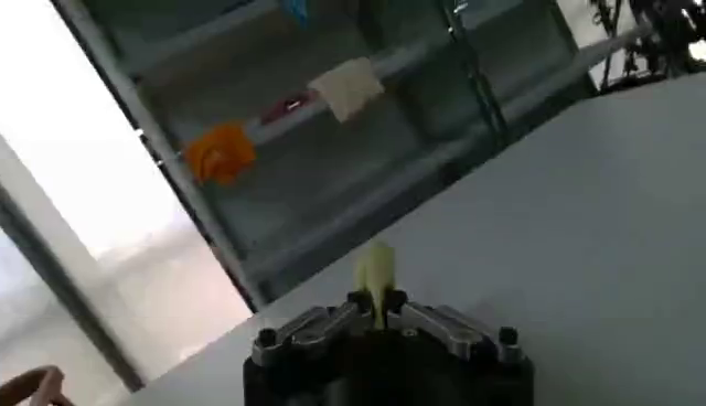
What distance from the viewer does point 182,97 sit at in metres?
1.383

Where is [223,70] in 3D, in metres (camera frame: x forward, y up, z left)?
(1.405, 0.533, 0.507)

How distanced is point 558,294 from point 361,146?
1.319 metres

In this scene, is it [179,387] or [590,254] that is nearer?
[590,254]

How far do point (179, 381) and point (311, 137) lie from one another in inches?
44.18

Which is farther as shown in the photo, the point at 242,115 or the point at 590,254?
the point at 242,115

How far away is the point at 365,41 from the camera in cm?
156.0

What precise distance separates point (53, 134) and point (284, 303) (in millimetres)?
1462

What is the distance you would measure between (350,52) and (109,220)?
1234 mm

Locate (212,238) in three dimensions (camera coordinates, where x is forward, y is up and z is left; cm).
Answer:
(97.0, -8.3, 37.9)

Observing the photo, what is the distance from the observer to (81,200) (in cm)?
148.0

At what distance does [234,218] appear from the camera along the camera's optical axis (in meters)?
1.426

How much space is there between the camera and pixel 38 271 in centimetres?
144.7

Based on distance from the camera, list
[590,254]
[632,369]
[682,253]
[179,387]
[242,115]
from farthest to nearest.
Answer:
1. [242,115]
2. [179,387]
3. [590,254]
4. [682,253]
5. [632,369]

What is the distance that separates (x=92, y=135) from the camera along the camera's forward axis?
1467 millimetres

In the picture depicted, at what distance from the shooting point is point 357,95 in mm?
1163

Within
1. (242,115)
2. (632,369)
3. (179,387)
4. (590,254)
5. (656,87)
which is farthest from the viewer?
(242,115)

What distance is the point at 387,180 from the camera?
1322 mm

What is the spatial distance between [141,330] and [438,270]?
5.285 ft

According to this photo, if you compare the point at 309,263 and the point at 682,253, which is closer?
the point at 682,253

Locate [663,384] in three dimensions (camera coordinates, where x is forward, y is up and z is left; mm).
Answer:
(188, -92, -160)

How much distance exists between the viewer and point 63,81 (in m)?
1.430

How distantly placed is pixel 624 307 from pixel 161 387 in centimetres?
55.9
